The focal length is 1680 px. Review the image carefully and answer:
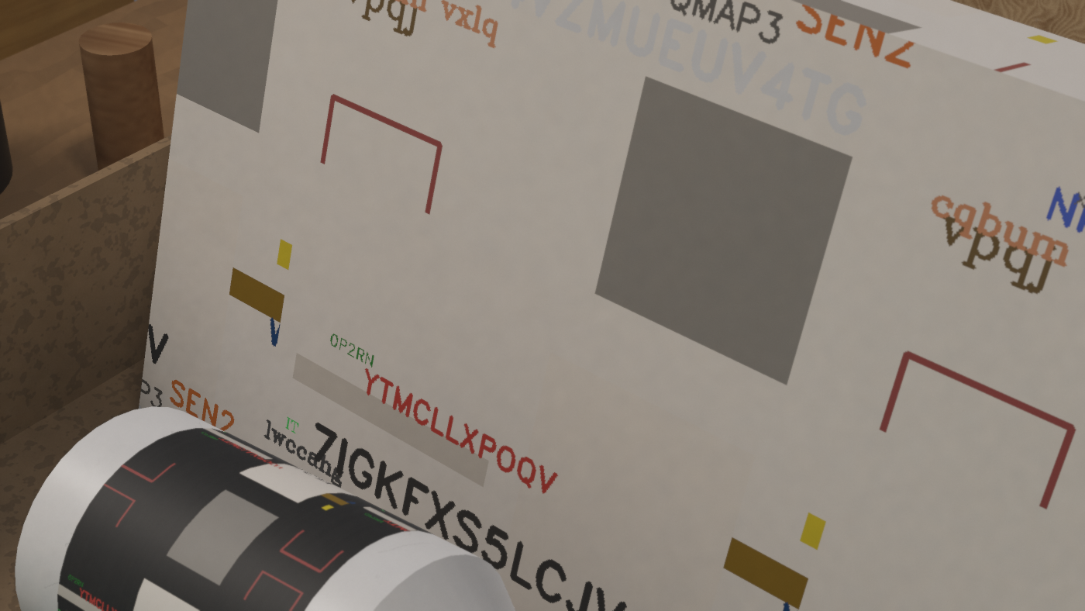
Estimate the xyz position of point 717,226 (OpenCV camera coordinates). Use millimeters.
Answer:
(38, -17, 367)

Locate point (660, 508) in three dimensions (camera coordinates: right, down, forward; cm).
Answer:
(2.8, 4.7, 39.2)

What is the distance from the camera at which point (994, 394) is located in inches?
13.24

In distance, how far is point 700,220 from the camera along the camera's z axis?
1.212ft

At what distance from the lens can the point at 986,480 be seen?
34.1 centimetres

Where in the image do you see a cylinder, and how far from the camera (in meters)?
[121, 90], 0.606 meters

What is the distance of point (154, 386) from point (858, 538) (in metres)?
0.227

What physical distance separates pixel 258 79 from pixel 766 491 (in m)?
0.175

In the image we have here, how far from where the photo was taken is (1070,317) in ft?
1.062

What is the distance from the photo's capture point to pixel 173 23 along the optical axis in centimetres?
75.3

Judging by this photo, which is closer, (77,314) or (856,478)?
(856,478)

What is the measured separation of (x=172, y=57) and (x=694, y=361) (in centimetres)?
41.7

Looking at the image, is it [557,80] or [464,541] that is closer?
[557,80]

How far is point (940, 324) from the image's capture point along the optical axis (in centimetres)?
34.0

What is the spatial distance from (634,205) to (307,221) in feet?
0.342

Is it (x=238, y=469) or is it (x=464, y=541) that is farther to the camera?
(x=464, y=541)

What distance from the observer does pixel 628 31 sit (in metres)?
0.370

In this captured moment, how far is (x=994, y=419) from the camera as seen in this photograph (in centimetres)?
33.7
